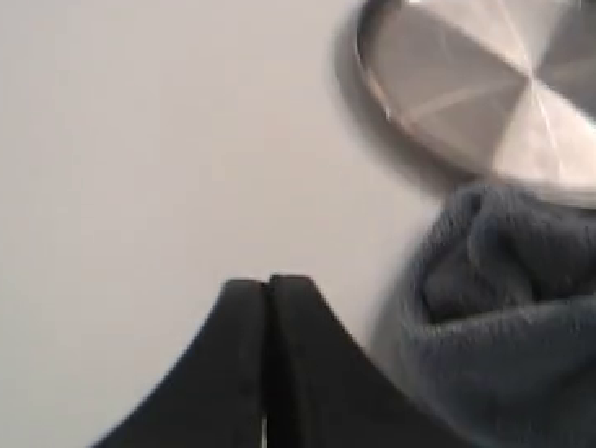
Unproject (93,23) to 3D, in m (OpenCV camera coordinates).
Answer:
(-0.138, -0.135, 0.528)

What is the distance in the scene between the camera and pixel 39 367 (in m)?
0.39

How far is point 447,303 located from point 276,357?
298mm

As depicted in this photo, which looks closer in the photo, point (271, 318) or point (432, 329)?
point (271, 318)

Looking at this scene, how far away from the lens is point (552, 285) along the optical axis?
1.238ft

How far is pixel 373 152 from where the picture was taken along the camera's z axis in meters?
0.49

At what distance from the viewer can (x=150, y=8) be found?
0.55 metres

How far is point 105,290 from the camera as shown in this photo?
0.41 metres

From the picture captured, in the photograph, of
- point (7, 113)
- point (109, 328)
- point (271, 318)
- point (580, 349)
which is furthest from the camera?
point (7, 113)

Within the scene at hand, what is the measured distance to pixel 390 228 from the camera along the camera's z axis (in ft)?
1.51

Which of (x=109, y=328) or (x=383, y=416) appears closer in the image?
(x=383, y=416)

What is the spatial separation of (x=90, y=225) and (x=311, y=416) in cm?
37.4

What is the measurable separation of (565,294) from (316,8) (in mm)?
288

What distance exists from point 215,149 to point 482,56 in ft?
0.68

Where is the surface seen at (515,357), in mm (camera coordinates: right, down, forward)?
(90, 55, 346)

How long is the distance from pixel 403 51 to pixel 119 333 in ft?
0.92

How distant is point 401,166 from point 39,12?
0.26 m

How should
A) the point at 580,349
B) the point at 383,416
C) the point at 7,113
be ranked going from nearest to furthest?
the point at 383,416
the point at 580,349
the point at 7,113

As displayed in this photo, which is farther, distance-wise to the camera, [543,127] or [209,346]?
[543,127]

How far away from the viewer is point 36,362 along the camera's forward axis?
0.39 m

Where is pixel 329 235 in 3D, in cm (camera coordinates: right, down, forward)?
(1.8, 0.6, 45.3)

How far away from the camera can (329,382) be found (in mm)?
86

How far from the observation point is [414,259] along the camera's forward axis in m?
0.43
